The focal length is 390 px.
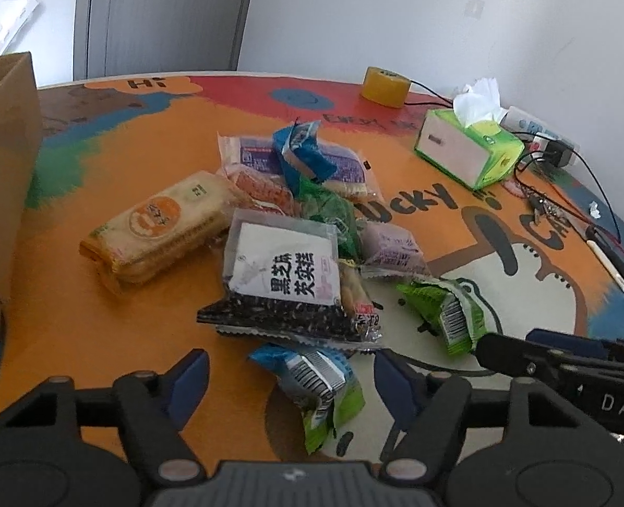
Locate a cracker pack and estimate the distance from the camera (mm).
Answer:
(160,229), 197 mm

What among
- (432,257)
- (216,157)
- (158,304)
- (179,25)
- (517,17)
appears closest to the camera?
(158,304)

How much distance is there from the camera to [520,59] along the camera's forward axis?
732 millimetres

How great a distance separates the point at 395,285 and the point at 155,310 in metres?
0.152

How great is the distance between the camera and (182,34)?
1.639m

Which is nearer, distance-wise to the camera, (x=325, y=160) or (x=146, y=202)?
(x=146, y=202)

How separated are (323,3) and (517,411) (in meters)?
1.528

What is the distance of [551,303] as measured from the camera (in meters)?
0.293

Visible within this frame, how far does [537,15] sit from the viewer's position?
0.654m

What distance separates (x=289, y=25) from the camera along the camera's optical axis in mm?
1445

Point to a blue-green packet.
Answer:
(322, 385)

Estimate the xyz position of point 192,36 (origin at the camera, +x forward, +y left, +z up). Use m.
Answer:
(1.677, 0.588, 1.103)

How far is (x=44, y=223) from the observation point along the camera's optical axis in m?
0.218

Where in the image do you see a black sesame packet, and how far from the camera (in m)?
[287,286], 0.164 m

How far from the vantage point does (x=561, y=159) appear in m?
0.611

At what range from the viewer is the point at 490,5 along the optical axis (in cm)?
74.5

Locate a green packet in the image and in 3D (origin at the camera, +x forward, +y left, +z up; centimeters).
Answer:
[448, 312], at (21.3, -7.9, -3.4)

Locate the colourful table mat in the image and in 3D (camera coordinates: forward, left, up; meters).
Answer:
(88,333), at (0.170, 0.113, -0.040)

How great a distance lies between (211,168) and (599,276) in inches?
17.23

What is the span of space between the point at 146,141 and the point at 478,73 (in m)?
0.845

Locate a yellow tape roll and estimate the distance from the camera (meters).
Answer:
[383,85], 0.589 meters

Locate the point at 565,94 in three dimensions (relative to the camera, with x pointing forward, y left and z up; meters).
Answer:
(0.665, -0.560, 0.351)

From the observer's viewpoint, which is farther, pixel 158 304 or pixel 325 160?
pixel 325 160
